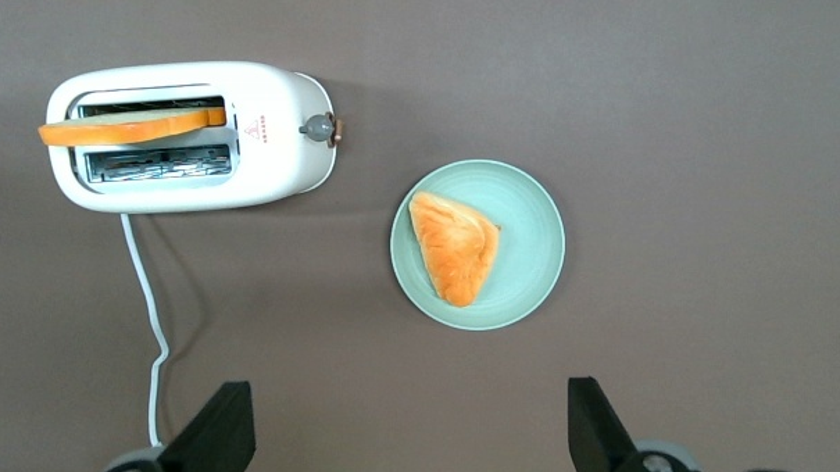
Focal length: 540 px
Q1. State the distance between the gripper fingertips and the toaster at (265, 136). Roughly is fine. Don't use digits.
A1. three hundred fifty-six millimetres

